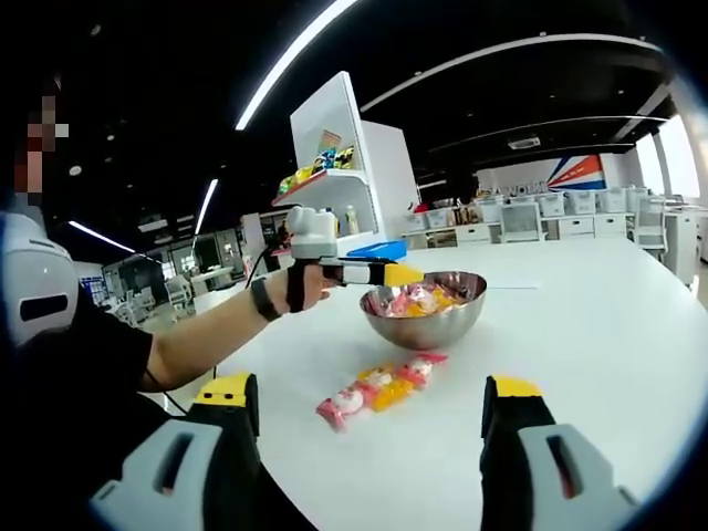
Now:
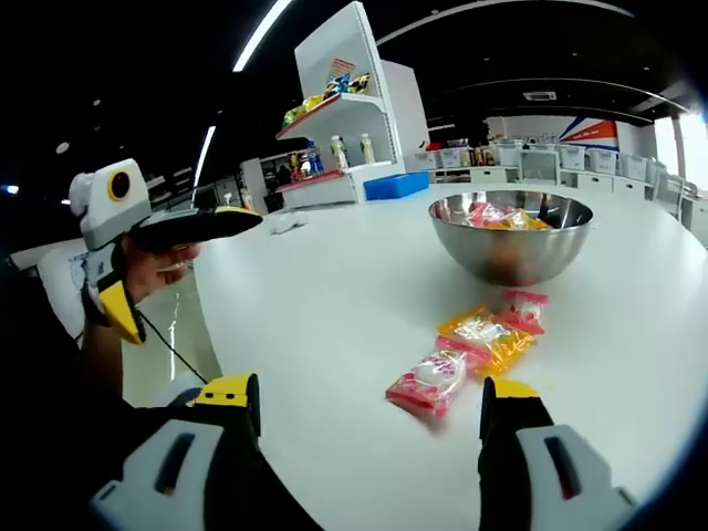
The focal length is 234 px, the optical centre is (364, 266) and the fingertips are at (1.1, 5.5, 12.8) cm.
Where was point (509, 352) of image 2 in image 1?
[394, 393]
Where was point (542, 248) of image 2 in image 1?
[437, 324]
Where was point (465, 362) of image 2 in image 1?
[361, 396]
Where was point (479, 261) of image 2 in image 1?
[390, 337]
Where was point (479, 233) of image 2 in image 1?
[388, 320]
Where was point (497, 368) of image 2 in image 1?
[383, 402]
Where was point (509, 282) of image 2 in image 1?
[416, 348]
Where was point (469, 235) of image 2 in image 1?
[382, 321]
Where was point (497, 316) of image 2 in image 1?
[395, 371]
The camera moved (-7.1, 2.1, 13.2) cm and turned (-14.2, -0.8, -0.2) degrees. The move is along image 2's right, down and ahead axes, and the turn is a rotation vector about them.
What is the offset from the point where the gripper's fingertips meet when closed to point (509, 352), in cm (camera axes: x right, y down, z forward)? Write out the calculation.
Same point in image 1: (394, 393)
Lens distortion: too large to triangulate
Depth: about 14.2 cm
Right of the camera: about 10.9 cm
Down from the camera: about 6.4 cm
From the fingertips = (right, down, depth) - fingertips = (10.9, 6.4, 14.2) - (1.1, 5.5, 12.8) = (9.8, 0.9, 1.4) cm
Between the fingers? no
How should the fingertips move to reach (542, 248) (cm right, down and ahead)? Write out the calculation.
Same point in image 1: (437, 324)
Lens distortion: too large to triangulate
Depth: about 14.5 cm
Right of the camera: about 14.1 cm
Down from the camera: about -1.4 cm
From the fingertips = (right, down, depth) - fingertips = (14.1, -1.4, 14.5) - (1.1, 5.5, 12.8) = (13.0, -6.9, 1.7) cm
Between the fingers? no
